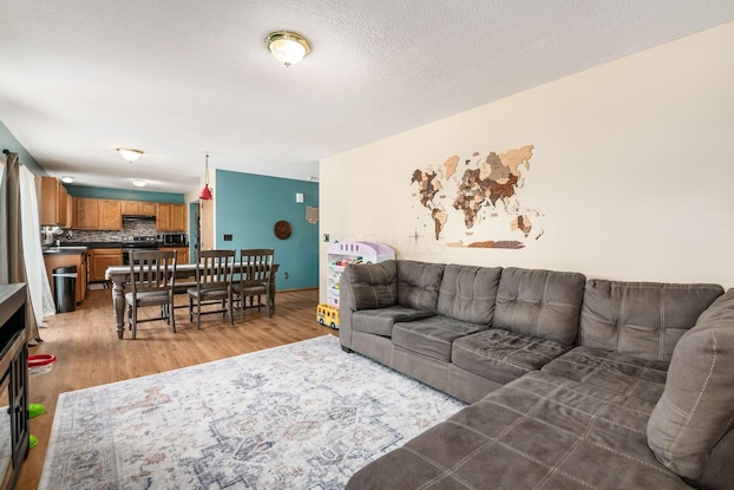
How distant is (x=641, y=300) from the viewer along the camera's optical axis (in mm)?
2010

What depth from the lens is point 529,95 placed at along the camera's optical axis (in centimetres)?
276

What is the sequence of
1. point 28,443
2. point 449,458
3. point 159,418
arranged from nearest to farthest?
point 449,458, point 28,443, point 159,418

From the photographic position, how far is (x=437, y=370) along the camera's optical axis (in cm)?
242

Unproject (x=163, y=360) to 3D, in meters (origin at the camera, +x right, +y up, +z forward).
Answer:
(-1.89, -1.08, 3.12)

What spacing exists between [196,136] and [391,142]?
7.76ft

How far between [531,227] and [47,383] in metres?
4.06

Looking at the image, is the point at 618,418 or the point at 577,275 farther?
the point at 577,275

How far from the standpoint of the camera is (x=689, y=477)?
932mm

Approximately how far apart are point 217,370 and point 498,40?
3.28 metres

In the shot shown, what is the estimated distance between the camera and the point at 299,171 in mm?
6185

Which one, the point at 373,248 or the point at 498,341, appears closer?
the point at 498,341

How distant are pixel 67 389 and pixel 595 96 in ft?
14.7

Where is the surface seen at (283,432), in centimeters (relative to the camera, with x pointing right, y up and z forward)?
(-49, -111, 199)

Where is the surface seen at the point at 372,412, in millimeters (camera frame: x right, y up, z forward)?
(36, -1108, 2205)

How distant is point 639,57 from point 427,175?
74.5 inches

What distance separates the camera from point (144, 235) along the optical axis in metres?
8.92

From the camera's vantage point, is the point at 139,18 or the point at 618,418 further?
the point at 139,18

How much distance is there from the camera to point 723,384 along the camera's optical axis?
2.92 feet

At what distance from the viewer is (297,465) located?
171cm

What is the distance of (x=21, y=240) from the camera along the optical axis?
351 centimetres

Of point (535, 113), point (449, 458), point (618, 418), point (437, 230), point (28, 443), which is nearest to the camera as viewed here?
point (449, 458)

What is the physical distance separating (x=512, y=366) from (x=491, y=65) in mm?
2047
